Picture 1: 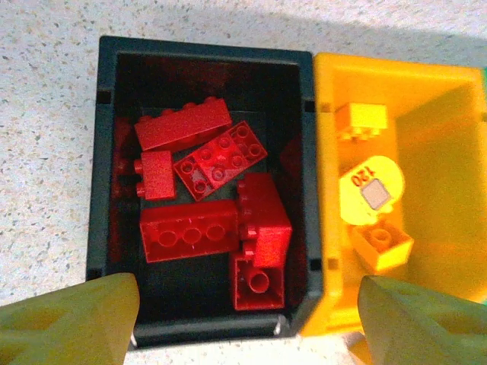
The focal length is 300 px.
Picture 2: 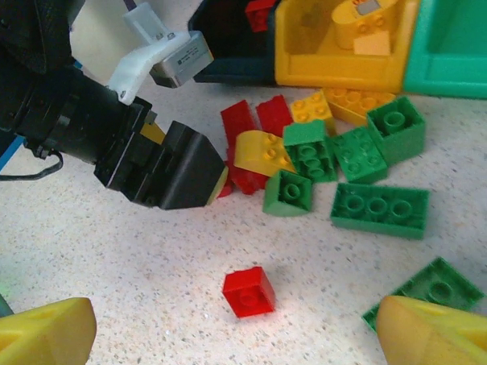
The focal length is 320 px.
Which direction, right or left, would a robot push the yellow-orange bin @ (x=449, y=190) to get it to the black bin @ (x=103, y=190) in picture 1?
Left.
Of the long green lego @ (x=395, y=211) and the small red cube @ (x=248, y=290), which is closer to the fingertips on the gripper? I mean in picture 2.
The small red cube.
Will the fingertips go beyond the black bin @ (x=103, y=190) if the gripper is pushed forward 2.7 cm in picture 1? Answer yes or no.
No.
